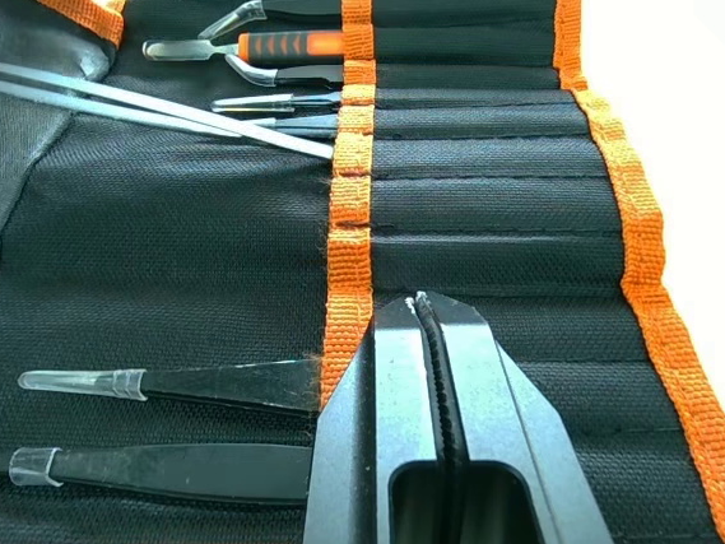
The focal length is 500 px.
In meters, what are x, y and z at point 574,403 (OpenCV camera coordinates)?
(0.042, 0.026, 0.097)

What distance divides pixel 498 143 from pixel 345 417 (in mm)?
102

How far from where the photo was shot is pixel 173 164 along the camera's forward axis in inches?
5.46

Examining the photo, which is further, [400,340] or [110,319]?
[110,319]

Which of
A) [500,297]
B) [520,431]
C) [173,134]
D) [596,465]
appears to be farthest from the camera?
[173,134]

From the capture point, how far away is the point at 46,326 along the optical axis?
0.376ft

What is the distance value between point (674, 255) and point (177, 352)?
12.1 cm

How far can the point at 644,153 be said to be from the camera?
0.144m

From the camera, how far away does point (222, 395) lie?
100 mm

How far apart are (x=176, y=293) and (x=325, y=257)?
3.7 centimetres

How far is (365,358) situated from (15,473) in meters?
0.071

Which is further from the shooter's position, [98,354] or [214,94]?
[214,94]

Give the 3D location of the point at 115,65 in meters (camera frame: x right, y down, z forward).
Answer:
(-0.090, -0.075, 0.181)

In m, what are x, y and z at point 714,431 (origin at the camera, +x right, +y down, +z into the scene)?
(0.067, 0.030, 0.093)

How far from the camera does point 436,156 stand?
5.40 inches

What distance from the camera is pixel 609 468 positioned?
0.295 ft

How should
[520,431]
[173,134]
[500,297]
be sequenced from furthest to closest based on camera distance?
1. [173,134]
2. [500,297]
3. [520,431]

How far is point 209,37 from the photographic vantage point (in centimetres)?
18.1

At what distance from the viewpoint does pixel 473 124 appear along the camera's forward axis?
0.477 feet

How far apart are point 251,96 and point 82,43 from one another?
65 millimetres

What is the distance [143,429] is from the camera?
0.101 m

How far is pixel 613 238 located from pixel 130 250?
0.385ft

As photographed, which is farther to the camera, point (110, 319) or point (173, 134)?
point (173, 134)
